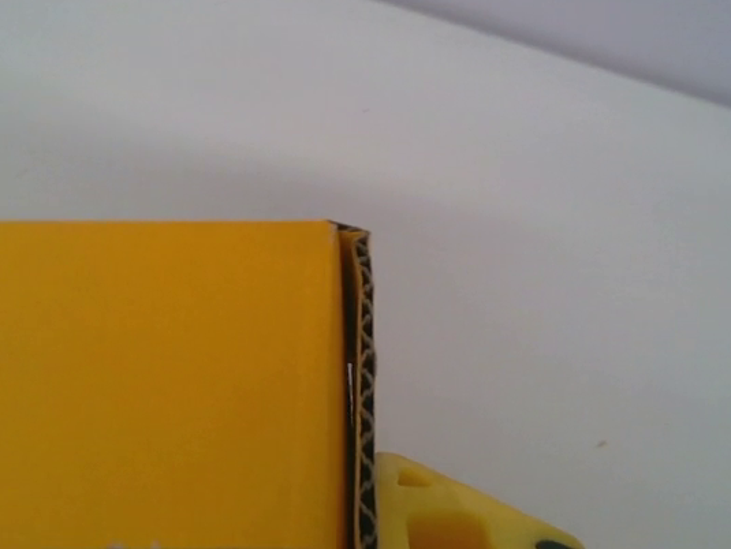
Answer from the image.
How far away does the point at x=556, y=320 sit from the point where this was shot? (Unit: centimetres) 28.2 centimetres
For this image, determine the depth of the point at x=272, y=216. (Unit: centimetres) 28.7 centimetres
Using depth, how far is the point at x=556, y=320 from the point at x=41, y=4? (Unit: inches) 14.7 inches
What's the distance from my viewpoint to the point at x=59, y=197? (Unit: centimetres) 27.4 centimetres
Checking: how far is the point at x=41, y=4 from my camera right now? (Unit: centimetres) 34.1 centimetres
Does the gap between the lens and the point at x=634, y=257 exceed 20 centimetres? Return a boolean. true
